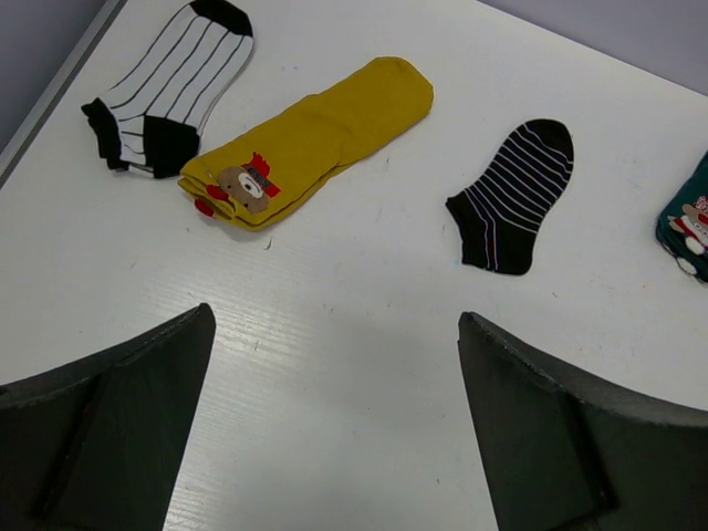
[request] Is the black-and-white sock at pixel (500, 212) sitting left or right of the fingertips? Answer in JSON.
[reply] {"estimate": "right"}
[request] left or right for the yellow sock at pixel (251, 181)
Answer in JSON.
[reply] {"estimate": "left"}
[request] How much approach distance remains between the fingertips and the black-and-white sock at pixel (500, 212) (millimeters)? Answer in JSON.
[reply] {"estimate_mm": 238}
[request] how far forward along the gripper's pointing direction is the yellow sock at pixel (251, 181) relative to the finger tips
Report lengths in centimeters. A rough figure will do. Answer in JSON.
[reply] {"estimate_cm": 22}
